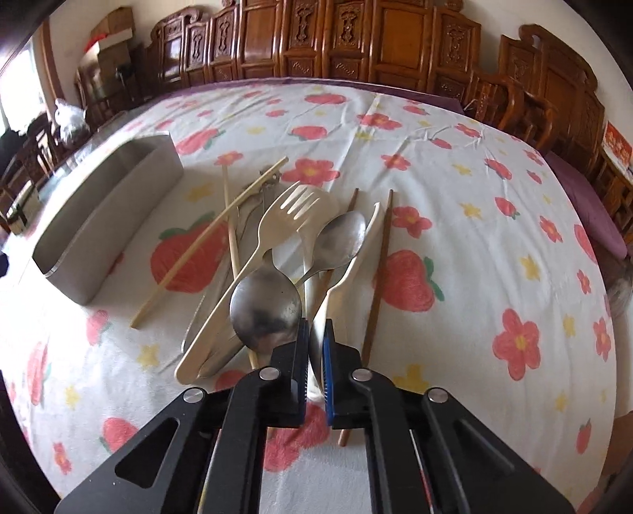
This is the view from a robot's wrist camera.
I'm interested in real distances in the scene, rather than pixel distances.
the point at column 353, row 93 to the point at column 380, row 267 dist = 42.8 centimeters
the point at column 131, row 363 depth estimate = 12.9 centimeters
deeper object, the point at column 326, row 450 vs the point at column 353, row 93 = The point at column 353, row 93
